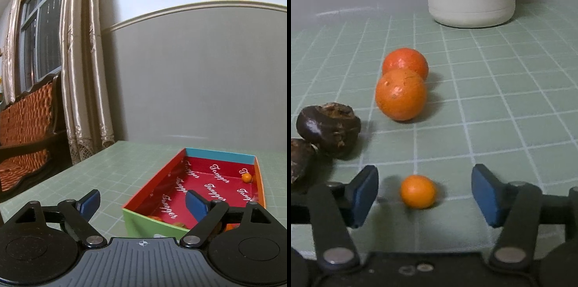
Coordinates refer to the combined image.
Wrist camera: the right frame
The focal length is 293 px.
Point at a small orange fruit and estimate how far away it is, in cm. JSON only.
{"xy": [417, 192], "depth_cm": 15.4}
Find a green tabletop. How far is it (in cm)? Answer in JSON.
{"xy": [569, 111], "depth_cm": 22.2}
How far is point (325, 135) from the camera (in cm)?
18.6
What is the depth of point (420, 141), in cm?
21.2
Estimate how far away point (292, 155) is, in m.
0.171
